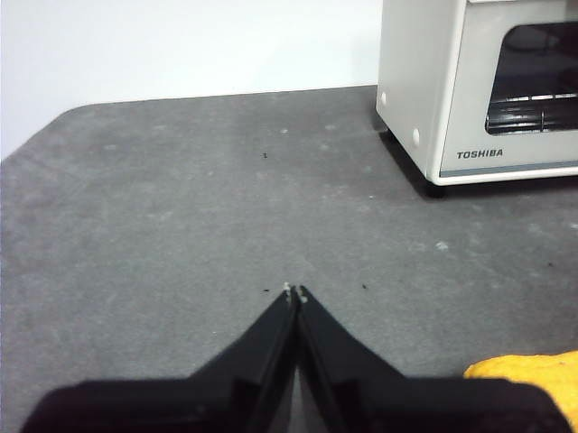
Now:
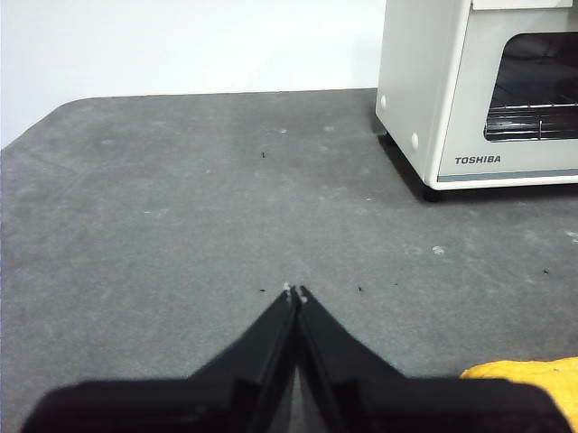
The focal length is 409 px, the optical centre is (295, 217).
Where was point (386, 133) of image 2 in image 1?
[387, 130]
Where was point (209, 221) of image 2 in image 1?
[213, 223]
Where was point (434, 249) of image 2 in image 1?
[438, 245]
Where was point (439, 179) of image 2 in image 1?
[441, 175]
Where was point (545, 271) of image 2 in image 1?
[550, 265]
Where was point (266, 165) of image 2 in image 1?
[268, 165]
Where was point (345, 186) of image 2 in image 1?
[347, 184]
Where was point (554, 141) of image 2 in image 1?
[555, 132]
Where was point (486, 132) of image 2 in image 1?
[487, 125]
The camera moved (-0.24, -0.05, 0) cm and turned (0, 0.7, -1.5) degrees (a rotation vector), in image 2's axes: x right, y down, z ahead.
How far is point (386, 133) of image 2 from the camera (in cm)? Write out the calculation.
In image 1: (387, 130)
Lens distortion: small
Without the rotation = (387, 130) rotated by (0, -0.7, 1.5) degrees = (384, 133)
Shift in x = 384 - 386 = -2 px, too small to triangulate
Depth ≈ 56.3 cm
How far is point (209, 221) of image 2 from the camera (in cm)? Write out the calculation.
In image 1: (213, 223)
Lens distortion: small
Without the rotation = (213, 223) rotated by (0, -0.7, 1.5) degrees = (208, 221)
Shift in x = 208 - 209 = -1 px, too small to triangulate
Depth ≈ 38.4 cm
